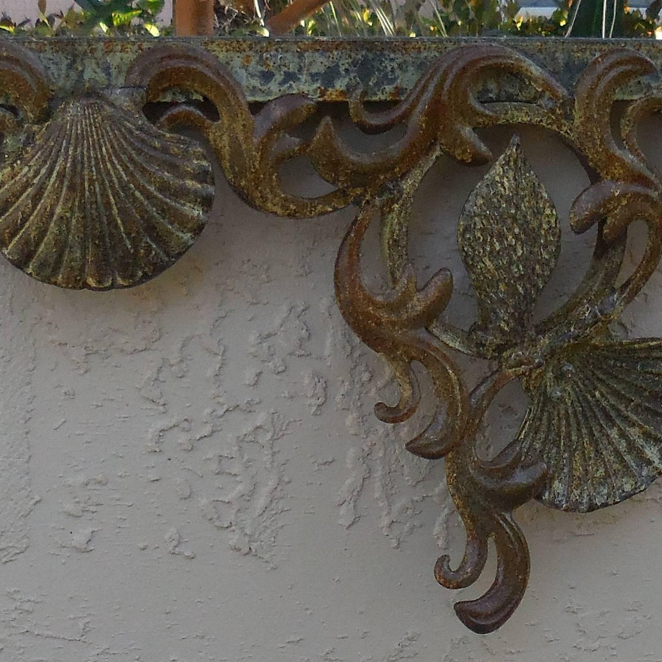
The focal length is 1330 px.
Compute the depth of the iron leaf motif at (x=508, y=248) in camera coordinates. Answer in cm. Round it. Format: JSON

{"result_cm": 65}

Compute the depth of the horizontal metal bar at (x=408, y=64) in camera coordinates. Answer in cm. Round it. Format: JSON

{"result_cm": 63}

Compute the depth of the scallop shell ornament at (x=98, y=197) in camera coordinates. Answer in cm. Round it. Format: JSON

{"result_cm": 60}

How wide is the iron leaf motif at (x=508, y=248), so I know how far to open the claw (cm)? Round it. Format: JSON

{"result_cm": 5}

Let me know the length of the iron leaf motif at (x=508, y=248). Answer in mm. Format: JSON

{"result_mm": 107}

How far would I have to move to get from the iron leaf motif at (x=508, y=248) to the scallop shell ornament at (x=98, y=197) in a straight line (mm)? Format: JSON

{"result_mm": 196}

